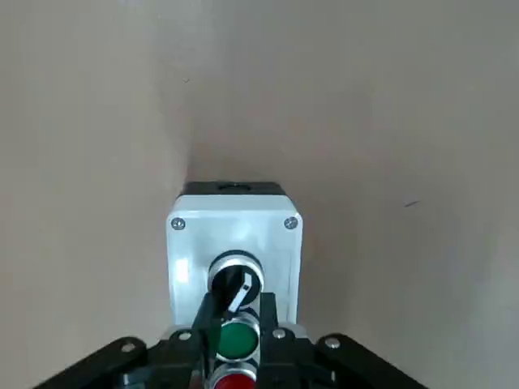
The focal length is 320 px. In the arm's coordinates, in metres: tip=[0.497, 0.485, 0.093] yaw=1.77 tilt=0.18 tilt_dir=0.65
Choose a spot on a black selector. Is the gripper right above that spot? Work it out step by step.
Black selector: at (237, 284)
Where the gripper would land: (243, 303)
Offset right in the picture ≈ -0.003 m
Offset up in the picture ≈ 0.012 m
Picture right, in the arm's axes = (cos(yaw), sin(yaw)) = (cos(1.77), sin(1.77)) = (-0.198, 0.980)
Picture up, in the arm's axes = (-sin(yaw), cos(yaw)) = (-0.980, -0.198)
Move = offset right × picture right + offset up × picture up = -0.003 × (-0.198, 0.980) + 0.012 × (-0.980, -0.198) = (-0.011, -0.005) m
Goal = tip + move = (0.497, 0.485) + (-0.011, -0.005) = (0.486, 0.480) m
Length of the move = √((-0.011)² + (-0.005)²) = 0.012 m
Lined up (within 0.02 m)? 0.012 < 0.02, so yes
